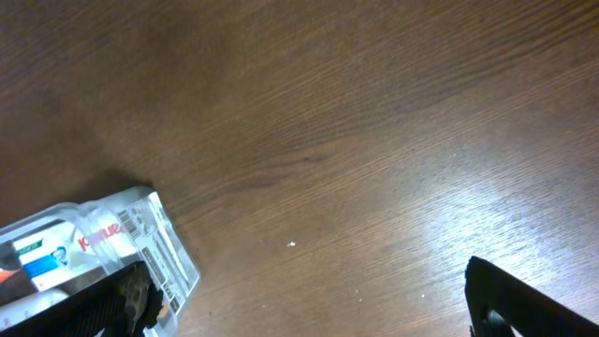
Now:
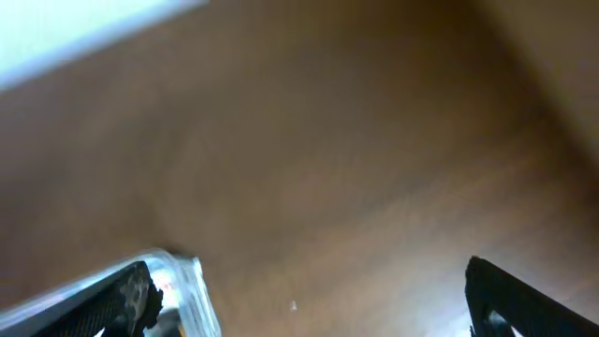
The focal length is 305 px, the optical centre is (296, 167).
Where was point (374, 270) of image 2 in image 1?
[404, 198]
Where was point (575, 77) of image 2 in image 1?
out of view
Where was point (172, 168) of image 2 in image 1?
[89, 48]
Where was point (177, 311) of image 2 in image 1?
[135, 258]
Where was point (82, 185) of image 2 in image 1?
out of view
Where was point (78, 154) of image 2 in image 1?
out of view
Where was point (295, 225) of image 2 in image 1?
[291, 136]
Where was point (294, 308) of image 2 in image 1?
[292, 245]
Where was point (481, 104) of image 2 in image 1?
out of view
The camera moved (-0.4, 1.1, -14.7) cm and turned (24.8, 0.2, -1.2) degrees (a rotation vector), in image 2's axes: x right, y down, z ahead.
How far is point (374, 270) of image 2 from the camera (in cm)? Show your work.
In image 1: (404, 198)
Lens distortion: small
With the camera's turn undone = (404, 198) rotated by (-24.8, -0.2, 1.2) degrees = (417, 350)
Disparity in y = 350 - 270 = 80 px
Pixels from centre = 350 - 167 = 183 px
Depth = (focal length · move down - pixels from centre · move ahead) / disparity = (305 · 1.1 - 183 · (-14.7)) / 80 = (335.5 - (-2690.1)) / 80 = 3025.6 / 80 = 37.8 cm
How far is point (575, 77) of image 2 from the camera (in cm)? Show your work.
In image 1: out of view, so can't triangulate
Depth by eye ≈ 40.6 cm
